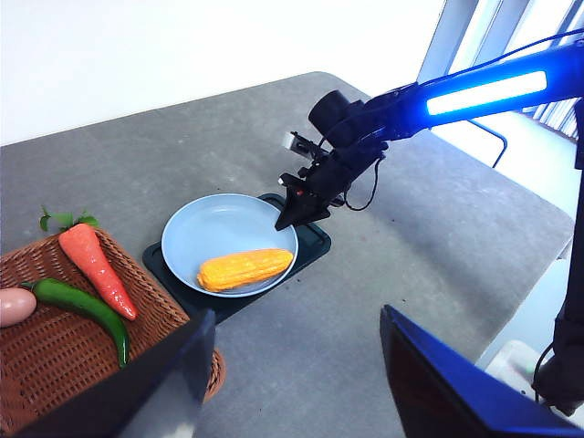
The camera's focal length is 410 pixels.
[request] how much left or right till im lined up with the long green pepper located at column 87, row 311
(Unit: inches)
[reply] 9.8 inches left
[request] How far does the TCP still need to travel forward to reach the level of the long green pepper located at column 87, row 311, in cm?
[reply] 31.5 centimeters
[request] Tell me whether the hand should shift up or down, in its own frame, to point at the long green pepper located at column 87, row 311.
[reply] down
